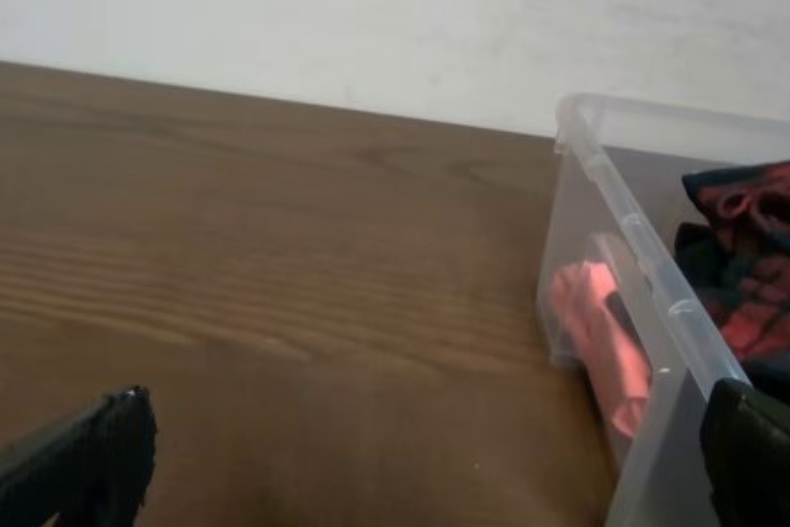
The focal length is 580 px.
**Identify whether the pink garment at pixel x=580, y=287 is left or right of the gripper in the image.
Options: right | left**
right

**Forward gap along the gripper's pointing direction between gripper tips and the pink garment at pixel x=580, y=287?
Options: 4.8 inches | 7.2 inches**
7.2 inches

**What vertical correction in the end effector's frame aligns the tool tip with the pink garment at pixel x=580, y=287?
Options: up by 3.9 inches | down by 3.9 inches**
down by 3.9 inches

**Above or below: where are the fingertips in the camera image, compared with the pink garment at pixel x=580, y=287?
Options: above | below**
below

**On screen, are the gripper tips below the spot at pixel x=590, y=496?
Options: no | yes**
no

